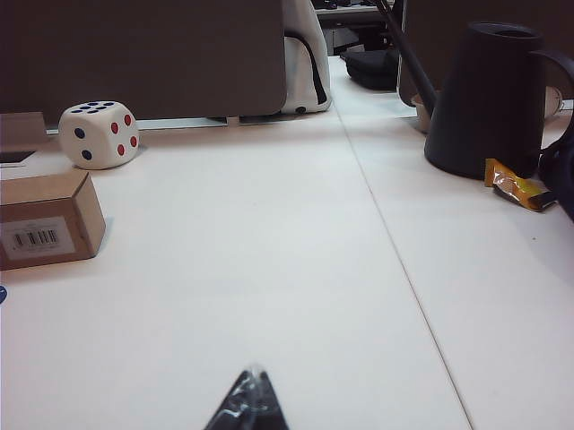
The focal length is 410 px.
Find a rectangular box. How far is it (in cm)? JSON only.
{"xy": [52, 223], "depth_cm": 37.7}
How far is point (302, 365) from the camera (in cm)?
27.8
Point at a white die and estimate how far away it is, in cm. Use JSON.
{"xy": [99, 130], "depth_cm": 56.5}
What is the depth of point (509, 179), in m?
0.477
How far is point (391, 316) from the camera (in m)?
0.314
